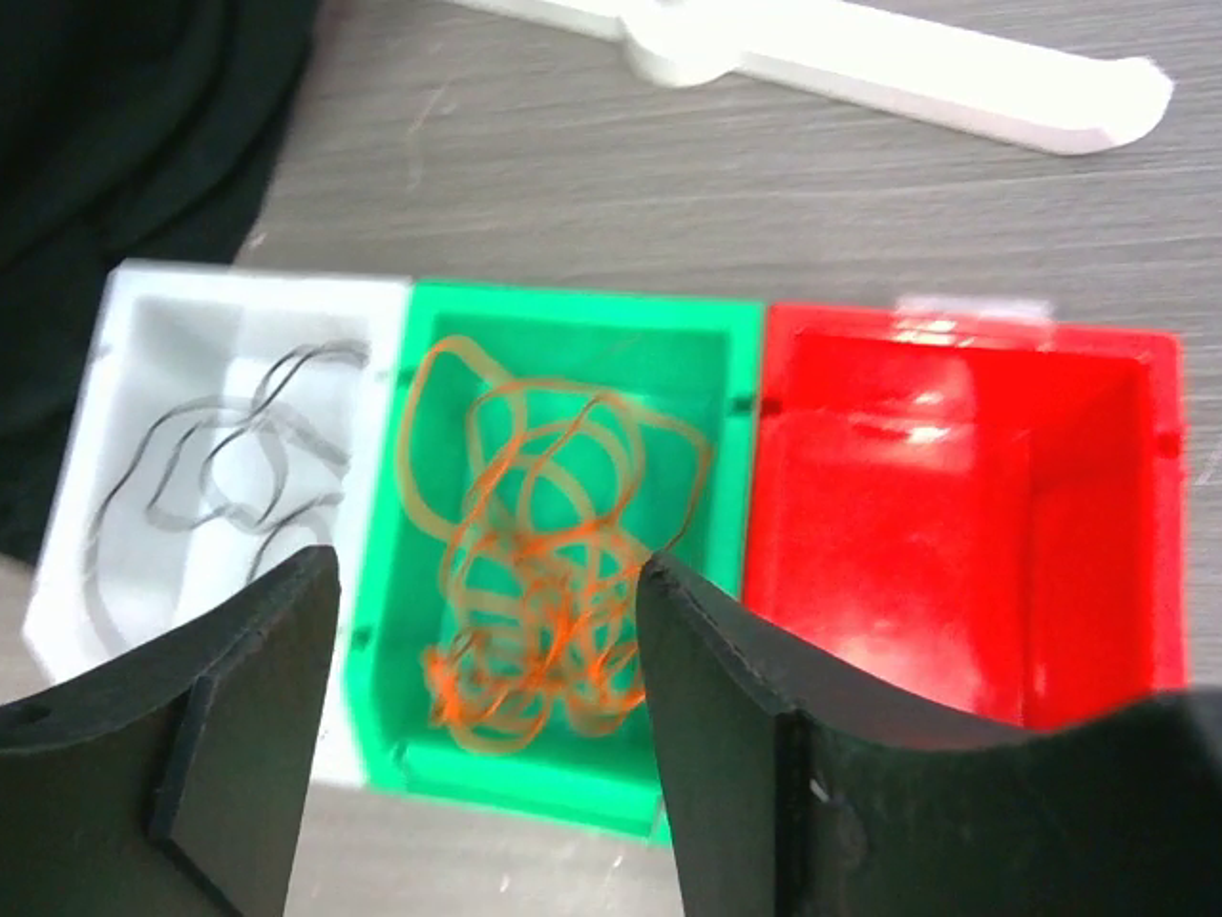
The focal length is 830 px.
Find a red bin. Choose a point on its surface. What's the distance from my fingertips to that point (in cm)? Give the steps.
Where the fingertips would meet: pixel (481, 569), depth ≈ 14.9 cm
Red bin: pixel (959, 497), depth ≈ 31.4 cm
Ahead = object depth − fingertip depth = 31.4 − 14.9 = 16.5 cm
Right of the fingertips ≈ 18.0 cm
Down from the fingertips ≈ -0.7 cm
Total distance = √(ahead² + right² + down²) = √(16.5² + 18.0² + (-0.7)²) = 24.4 cm
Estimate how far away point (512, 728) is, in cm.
30.9
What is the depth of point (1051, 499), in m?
0.291
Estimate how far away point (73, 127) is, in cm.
33.9
